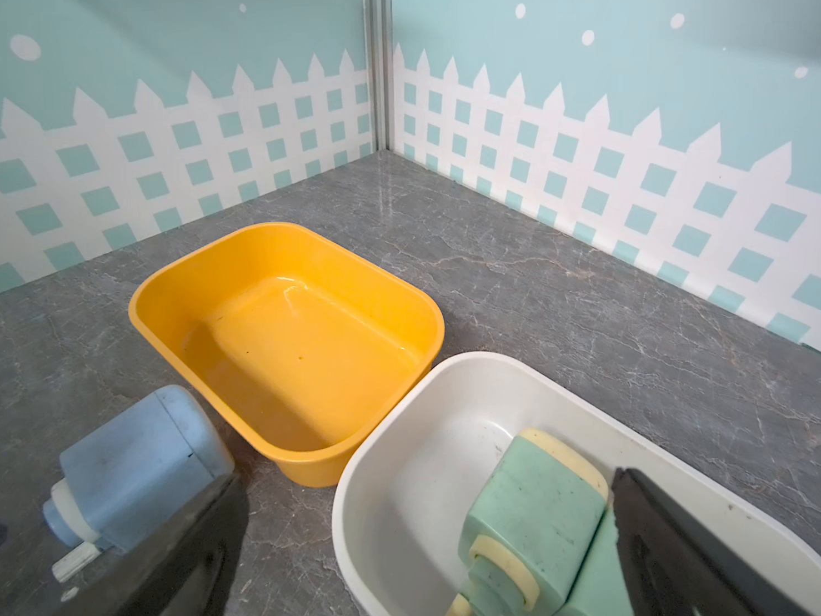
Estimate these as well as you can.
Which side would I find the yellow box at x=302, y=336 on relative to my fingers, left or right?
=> Left
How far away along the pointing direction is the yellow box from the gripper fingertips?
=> Roughly 24.0cm
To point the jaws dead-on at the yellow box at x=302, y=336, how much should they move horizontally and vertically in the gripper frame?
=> Left: 12.2cm, then down: 11.0cm
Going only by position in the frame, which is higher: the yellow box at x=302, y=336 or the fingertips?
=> The yellow box at x=302, y=336
